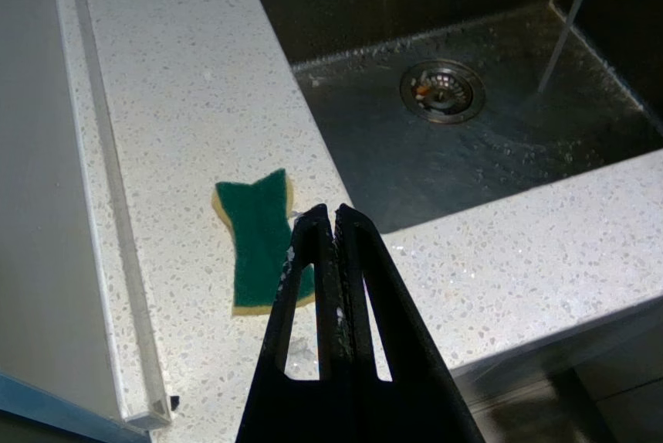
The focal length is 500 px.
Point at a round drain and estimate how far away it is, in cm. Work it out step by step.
Pixel: (441, 86)
Opposite edges: (400, 91), (483, 91)
Size in pixels = 483 - 400 = 83 px
Real size: about 11.7 cm
Depth = focal length * real size / size in pixels = 500 * 11.7 / 83 = 70.5 cm
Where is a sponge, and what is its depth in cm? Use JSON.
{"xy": [252, 206], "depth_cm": 35.0}
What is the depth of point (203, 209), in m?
0.354
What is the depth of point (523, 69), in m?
0.723
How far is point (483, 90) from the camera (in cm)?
70.8
